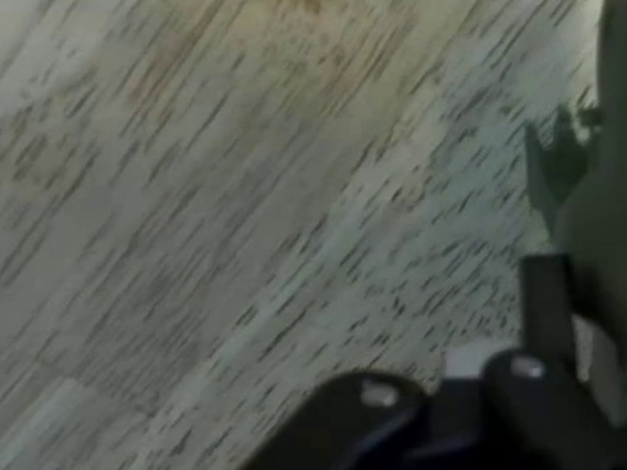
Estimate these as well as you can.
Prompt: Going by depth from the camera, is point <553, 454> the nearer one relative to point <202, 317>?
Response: yes

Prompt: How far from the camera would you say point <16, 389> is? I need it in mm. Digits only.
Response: 239

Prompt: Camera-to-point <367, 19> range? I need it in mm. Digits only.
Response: 209

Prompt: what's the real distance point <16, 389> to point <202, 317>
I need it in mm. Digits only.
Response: 43

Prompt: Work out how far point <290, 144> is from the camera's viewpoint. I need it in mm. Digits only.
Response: 219

